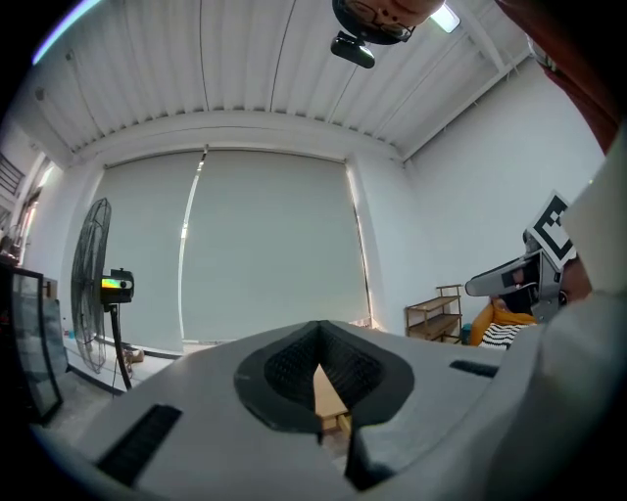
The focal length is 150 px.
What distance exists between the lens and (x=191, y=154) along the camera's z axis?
1211mm

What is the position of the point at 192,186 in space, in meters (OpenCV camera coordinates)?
(-1.207, -0.629, 1.154)

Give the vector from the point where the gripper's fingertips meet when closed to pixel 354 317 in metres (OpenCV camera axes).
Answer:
(0.395, 0.629, 1.244)

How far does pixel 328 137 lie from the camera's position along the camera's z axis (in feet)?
5.063

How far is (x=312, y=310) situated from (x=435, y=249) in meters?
1.772

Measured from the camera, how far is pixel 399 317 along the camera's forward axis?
127.0 centimetres

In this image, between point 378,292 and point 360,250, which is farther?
point 360,250

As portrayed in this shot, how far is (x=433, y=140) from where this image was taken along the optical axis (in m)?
1.473

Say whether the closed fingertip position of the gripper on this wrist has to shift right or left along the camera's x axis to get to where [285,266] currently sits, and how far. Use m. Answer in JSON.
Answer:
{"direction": "left", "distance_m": 0.254}

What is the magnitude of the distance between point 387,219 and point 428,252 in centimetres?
80.5

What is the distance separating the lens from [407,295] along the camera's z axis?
4.480ft

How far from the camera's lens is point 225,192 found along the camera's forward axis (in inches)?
49.25

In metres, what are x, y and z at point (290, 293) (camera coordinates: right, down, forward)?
(-0.199, 0.380, 1.227)

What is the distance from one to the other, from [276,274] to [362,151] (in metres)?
1.917

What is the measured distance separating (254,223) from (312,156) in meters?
1.165

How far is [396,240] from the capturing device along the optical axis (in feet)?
4.887

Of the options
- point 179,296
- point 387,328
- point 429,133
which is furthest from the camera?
point 429,133

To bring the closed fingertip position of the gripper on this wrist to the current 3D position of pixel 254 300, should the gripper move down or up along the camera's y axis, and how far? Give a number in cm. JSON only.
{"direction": "down", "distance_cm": 37.2}

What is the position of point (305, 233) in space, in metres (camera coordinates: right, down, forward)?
(-0.081, -0.153, 1.406)

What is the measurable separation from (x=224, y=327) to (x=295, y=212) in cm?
120.6

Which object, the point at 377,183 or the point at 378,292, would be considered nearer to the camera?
the point at 378,292

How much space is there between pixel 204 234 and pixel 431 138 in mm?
3084

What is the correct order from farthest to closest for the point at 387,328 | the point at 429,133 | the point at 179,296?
1. the point at 429,133
2. the point at 387,328
3. the point at 179,296

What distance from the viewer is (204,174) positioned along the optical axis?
47.88 inches

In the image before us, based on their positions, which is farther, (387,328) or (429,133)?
(429,133)

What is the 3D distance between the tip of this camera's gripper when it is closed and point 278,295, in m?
1.173

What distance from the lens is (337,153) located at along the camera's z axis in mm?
1723
